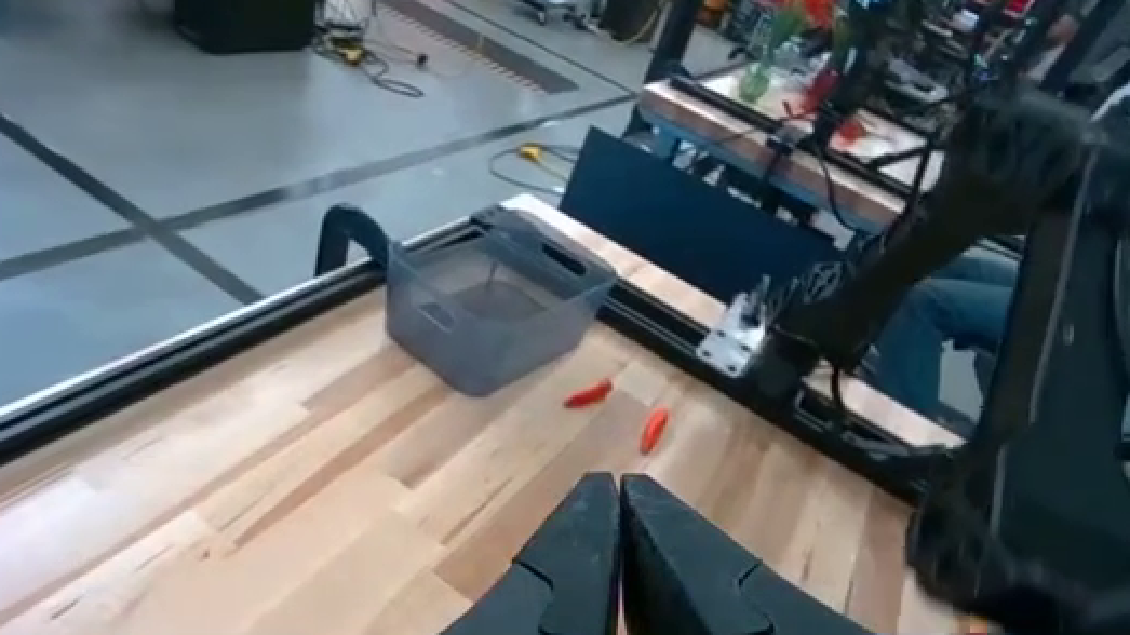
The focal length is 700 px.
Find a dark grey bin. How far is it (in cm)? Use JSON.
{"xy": [495, 296], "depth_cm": 73.8}
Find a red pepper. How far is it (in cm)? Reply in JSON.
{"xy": [586, 396], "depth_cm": 64.6}
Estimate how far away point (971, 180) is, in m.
0.387
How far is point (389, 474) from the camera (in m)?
0.509
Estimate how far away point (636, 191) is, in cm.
176.3
